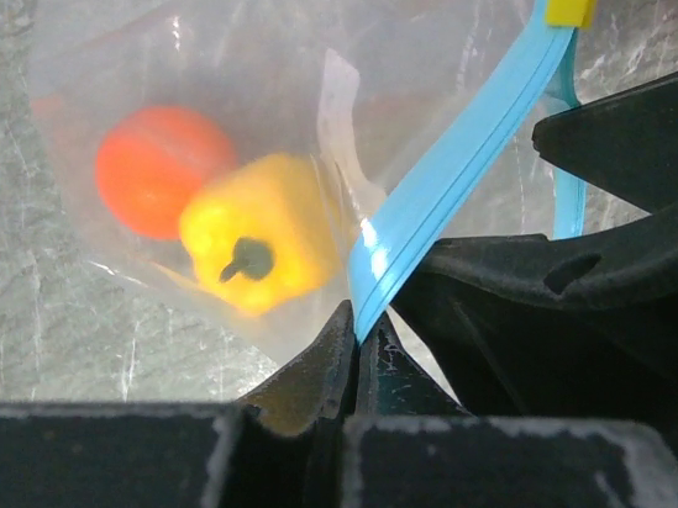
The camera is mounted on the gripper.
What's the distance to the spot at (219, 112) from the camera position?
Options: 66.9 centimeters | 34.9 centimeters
34.9 centimeters
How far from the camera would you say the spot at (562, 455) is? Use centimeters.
3.1 centimeters
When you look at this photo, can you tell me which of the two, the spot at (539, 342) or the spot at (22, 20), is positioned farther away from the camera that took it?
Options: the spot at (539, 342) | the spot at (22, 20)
the spot at (22, 20)
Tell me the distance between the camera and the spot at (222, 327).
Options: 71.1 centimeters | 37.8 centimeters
37.8 centimeters
